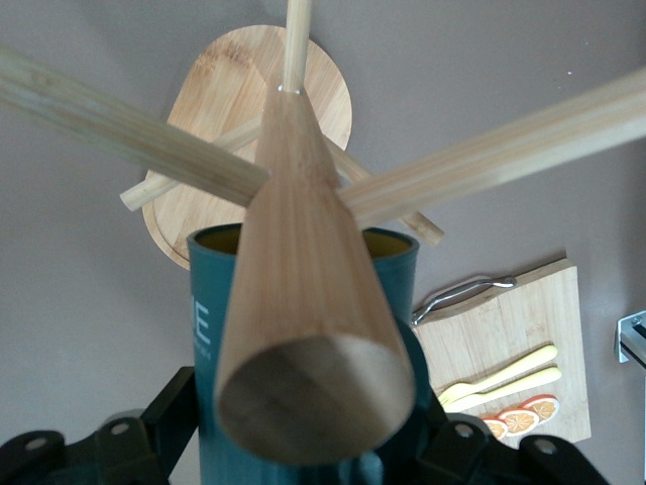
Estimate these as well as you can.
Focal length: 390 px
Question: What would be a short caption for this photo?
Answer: Wooden peg stand, mug and boards

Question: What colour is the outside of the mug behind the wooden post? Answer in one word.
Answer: Teal

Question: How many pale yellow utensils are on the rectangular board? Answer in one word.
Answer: Two

Question: Now determine: the cup at column 206, row 326 or point column 408, row 88, which is farther from the camera? Return JSON.
Answer: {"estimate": "point column 408, row 88"}

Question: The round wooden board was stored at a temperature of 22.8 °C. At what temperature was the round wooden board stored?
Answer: The round wooden board was stored at 22.8 °C.

